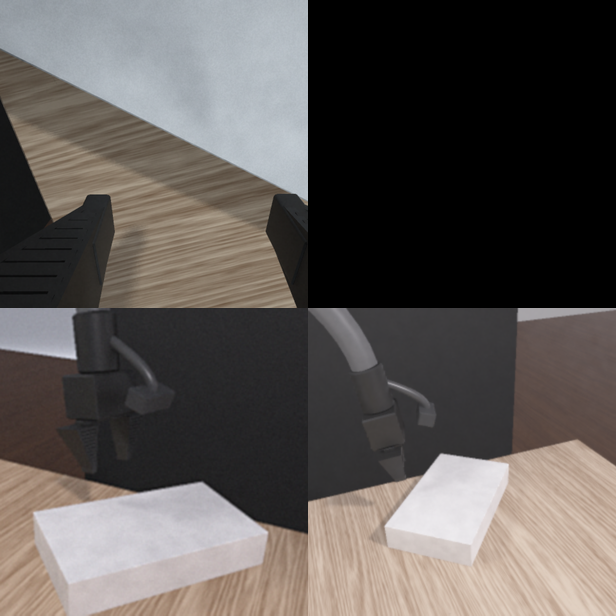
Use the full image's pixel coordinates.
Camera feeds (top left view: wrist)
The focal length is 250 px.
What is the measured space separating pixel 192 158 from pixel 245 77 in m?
0.077

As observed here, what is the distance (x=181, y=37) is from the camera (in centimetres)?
12.0

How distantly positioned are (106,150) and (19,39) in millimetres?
87

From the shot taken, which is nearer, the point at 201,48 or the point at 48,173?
the point at 201,48

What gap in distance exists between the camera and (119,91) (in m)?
0.127

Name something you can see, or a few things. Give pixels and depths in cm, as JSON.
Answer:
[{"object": "box", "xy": [216, 77], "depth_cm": 12.5}]

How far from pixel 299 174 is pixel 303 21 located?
0.260 ft

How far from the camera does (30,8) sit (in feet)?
0.381

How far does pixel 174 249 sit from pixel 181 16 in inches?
6.76

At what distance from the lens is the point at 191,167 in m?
0.189

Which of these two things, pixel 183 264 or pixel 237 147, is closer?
pixel 237 147

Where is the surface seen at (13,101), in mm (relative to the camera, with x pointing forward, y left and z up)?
(175, 96, 35)

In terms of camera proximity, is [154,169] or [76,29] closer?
[76,29]

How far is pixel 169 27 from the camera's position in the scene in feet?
0.389

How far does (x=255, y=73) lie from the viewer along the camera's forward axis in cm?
12.5

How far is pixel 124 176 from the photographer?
19.1 centimetres

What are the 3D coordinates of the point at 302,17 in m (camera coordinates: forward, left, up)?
(0.117, -0.071, 0.065)

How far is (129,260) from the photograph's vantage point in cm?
21.2
